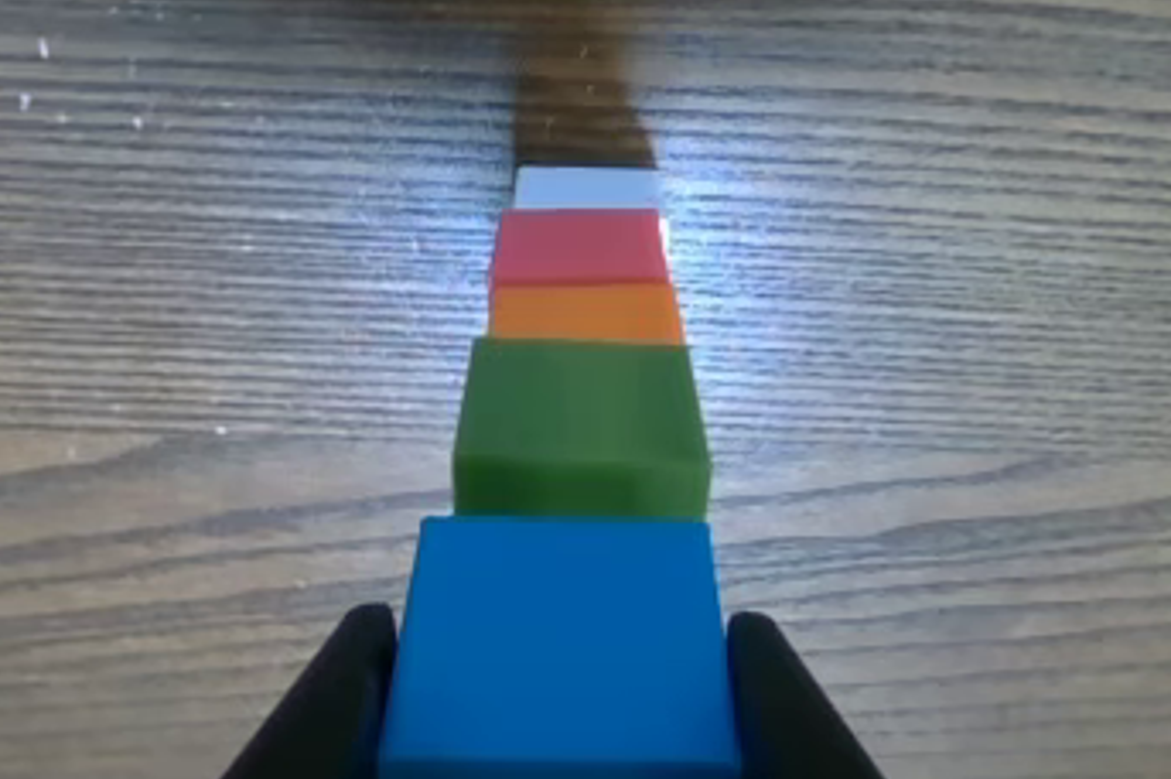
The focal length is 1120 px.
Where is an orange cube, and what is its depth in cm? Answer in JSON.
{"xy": [537, 312], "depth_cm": 14.5}
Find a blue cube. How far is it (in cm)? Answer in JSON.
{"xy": [561, 739], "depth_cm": 7.9}
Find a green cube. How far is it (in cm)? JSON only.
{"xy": [582, 442], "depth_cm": 11.9}
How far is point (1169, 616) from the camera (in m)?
0.246
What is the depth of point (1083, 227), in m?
0.207
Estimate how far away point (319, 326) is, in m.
0.218
